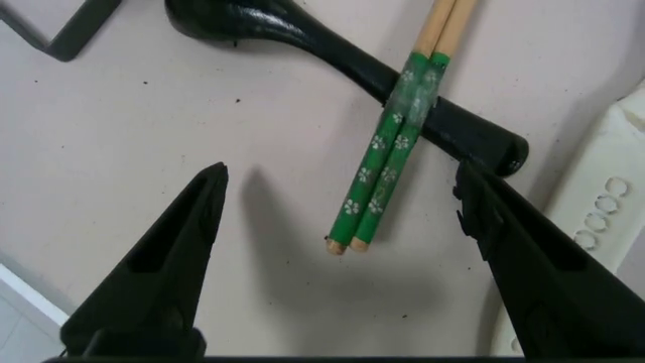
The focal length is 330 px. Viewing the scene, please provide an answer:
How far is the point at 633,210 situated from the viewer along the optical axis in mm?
106

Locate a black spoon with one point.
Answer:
(352, 61)

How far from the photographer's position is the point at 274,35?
139 millimetres

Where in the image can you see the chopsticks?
[388, 151]
